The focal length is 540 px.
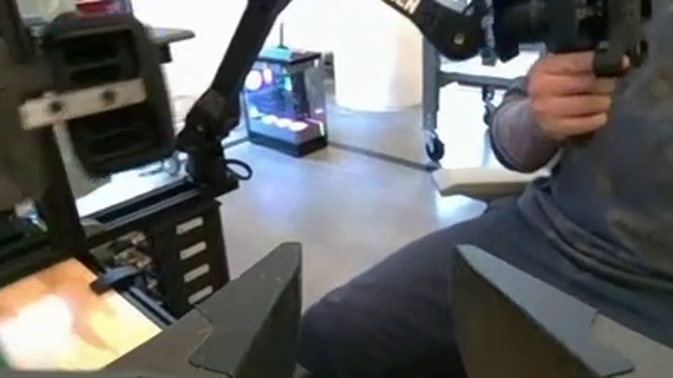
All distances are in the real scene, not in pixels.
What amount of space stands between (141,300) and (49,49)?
516mm

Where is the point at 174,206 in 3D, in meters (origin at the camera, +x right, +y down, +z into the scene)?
(-0.260, 0.028, 0.865)

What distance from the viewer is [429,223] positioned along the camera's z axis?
2.46 meters

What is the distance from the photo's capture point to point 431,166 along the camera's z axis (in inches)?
119.01

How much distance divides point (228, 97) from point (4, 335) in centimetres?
44.9

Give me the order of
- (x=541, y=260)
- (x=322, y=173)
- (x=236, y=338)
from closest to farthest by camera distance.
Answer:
1. (x=236, y=338)
2. (x=541, y=260)
3. (x=322, y=173)

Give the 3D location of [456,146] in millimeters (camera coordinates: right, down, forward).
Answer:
(658, -236, 3007)

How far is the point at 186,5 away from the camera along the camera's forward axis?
3.47 metres

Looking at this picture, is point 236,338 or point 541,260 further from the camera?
point 541,260

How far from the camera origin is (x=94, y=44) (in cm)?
21.3

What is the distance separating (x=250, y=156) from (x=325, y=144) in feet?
1.59

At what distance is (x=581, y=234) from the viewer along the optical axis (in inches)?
29.26

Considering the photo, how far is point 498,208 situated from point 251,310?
870 millimetres

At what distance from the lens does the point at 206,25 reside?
3.60m

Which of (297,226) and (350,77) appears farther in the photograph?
(350,77)

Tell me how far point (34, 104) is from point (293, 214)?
241.3cm

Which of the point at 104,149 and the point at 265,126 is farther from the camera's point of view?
the point at 265,126

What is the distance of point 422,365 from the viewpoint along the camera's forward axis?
2.522 ft

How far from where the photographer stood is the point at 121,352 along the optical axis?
0.58m

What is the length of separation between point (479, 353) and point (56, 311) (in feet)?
2.23

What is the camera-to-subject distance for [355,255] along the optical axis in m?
2.24

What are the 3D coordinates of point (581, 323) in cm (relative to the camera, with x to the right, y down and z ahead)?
(3.3, 1.8, 7.4)

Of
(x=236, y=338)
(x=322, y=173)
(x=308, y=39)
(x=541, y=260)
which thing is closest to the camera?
(x=236, y=338)
